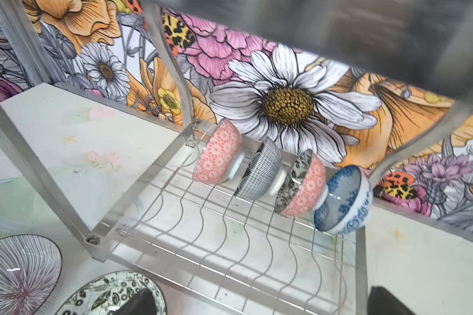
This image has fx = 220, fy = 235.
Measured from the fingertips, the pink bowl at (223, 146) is 26.4 centimetres away.
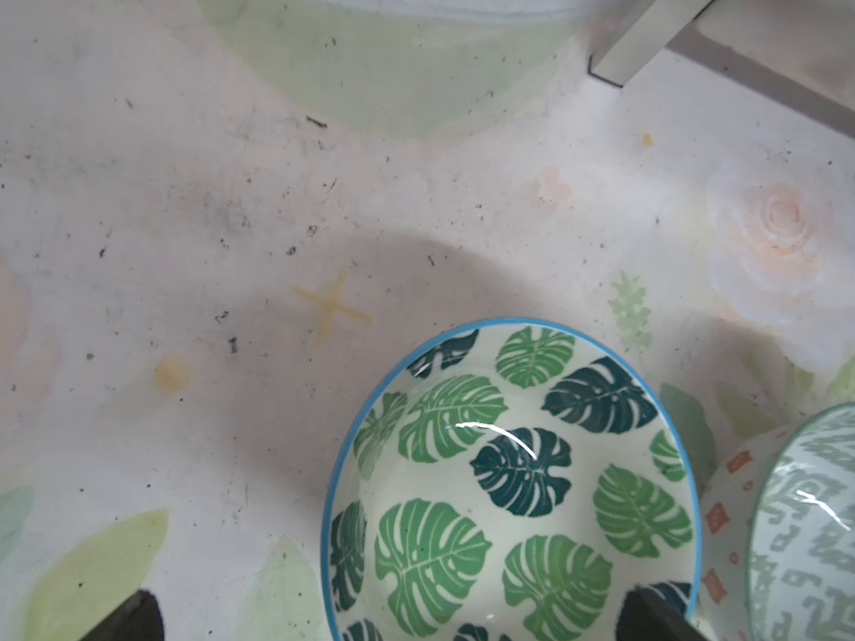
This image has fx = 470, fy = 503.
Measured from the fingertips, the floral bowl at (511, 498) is 10.6 centimetres away.
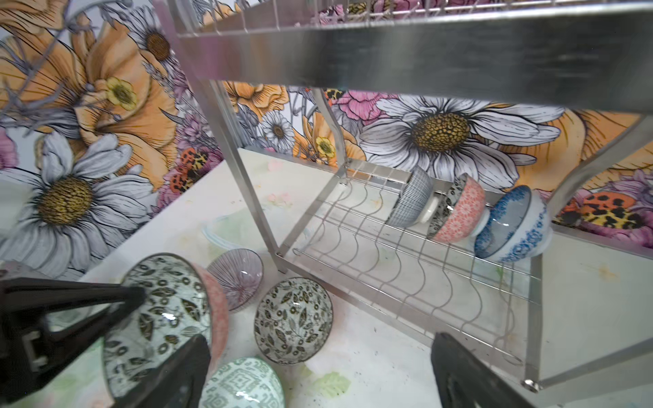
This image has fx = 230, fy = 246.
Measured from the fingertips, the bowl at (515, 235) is 32.6 centimetres away.
